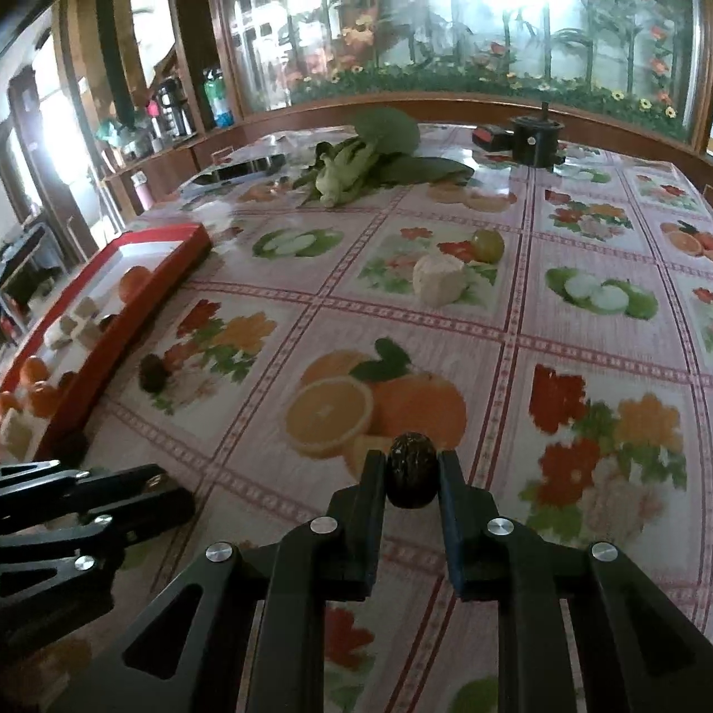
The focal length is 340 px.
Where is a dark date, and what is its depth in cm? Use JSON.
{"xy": [411, 471], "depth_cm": 10.9}
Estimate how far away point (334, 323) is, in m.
0.20
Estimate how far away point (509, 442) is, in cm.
14.7
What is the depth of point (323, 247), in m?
0.25
